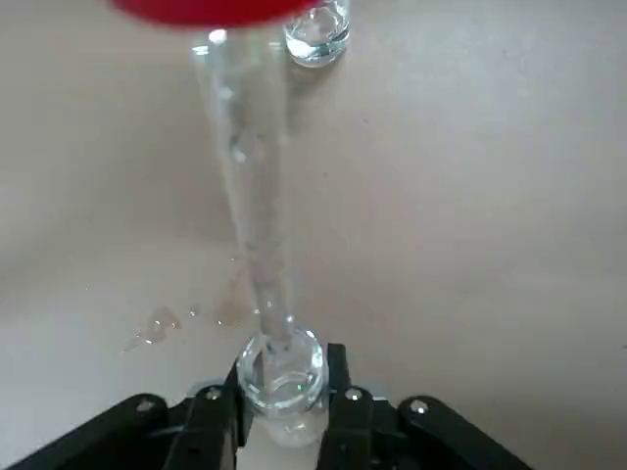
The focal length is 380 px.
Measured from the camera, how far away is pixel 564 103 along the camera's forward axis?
0.306m

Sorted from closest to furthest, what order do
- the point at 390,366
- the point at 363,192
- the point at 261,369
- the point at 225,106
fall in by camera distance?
1. the point at 225,106
2. the point at 261,369
3. the point at 390,366
4. the point at 363,192

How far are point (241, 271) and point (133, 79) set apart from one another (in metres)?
0.210

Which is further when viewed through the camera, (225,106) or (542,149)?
(542,149)

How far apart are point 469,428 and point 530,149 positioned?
0.275m

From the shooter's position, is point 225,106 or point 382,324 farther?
point 382,324

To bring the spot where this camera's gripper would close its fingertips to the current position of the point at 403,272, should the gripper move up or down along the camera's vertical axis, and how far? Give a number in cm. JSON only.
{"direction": "up", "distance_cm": 2.6}

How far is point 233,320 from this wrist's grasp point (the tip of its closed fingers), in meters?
0.154

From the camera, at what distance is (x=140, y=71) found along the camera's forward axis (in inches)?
13.79

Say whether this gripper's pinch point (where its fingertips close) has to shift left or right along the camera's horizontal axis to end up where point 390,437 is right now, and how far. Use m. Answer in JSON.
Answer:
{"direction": "right", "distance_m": 0.028}

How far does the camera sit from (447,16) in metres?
0.331

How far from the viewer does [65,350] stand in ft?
1.009

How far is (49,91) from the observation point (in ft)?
1.167

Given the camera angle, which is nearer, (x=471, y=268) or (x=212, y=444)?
(x=212, y=444)

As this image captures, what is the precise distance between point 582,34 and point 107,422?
414mm

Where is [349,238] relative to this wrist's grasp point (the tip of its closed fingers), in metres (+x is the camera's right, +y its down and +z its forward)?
(0.035, -0.052, 0.147)

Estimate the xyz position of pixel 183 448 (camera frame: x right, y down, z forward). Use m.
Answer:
(-0.028, 0.044, 0.079)

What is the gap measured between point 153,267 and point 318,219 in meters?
0.143

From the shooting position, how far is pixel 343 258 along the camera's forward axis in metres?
0.300

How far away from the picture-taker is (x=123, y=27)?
0.361m

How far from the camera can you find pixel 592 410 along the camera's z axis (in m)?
0.264

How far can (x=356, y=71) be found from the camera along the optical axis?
0.329 m

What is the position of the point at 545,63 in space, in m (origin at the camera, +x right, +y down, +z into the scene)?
(0.192, -0.148, 0.314)

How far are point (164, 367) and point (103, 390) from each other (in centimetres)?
5.2

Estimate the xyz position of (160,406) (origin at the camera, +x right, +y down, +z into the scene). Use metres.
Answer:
(-0.043, 0.046, 0.105)

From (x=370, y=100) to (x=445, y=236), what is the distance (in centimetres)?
13.1

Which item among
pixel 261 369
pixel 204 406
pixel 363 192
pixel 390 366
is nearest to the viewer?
pixel 204 406
